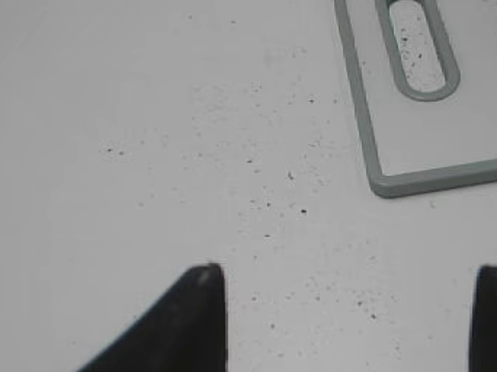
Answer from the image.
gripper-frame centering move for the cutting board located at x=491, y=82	Right by 91 mm, down by 52 mm
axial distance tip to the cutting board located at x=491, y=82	316 mm
